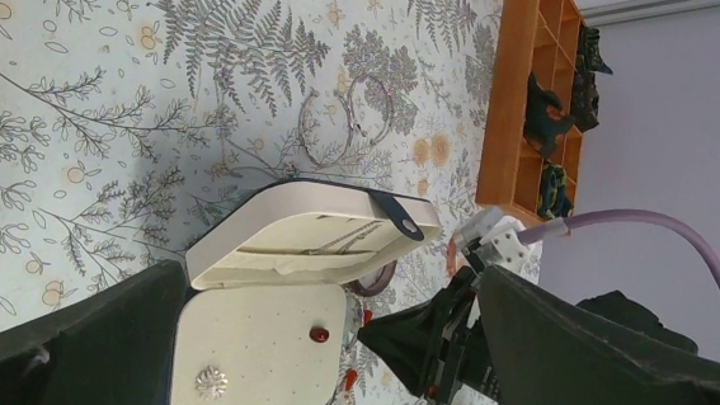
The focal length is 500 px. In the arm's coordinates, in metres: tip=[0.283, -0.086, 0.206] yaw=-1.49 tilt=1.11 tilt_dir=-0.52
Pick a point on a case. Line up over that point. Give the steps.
Case: at (271, 269)
Going straight down, the gripper lands at: (69, 231)
Offset right in the image ≈ 0.120 m
Offset up in the image ≈ -0.033 m
Image right, in the arm's axes = (cos(yaw), sin(yaw)) = (cos(-1.49), sin(-1.49)) = (0.081, -0.997)
Image up, in the arm's axes = (-sin(yaw), cos(yaw)) = (0.997, 0.081)
Move = offset right × image right + offset up × image up = 0.120 × (0.081, -0.997) + (-0.033) × (0.997, 0.081) = (-0.023, -0.122) m
Target = tip + move = (0.283, -0.086) + (-0.023, -0.122) = (0.260, -0.208) m
Distance to move = √((-0.023)² + (-0.122)²) = 0.124 m
Already lined up (within 0.02 m)? 0.124 ≥ 0.02, so no
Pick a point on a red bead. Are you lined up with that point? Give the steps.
Red bead: at (318, 335)
Going straight down, the gripper lands at: (69, 231)
Offset right in the image ≈ 0.163 m
Offset up in the image ≈ -0.088 m
Image right, in the arm's axes = (cos(yaw), sin(yaw)) = (cos(-1.49), sin(-1.49)) = (0.081, -0.997)
Image up, in the arm's axes = (-sin(yaw), cos(yaw)) = (0.997, 0.081)
Move = offset right × image right + offset up × image up = 0.163 × (0.081, -0.997) + (-0.088) × (0.997, 0.081) = (-0.075, -0.170) m
Target = tip + move = (0.283, -0.086) + (-0.075, -0.170) = (0.208, -0.256) m
Distance to move = √((-0.075)² + (-0.170)²) = 0.186 m
Lined up (within 0.02 m)? 0.186 ≥ 0.02, so no
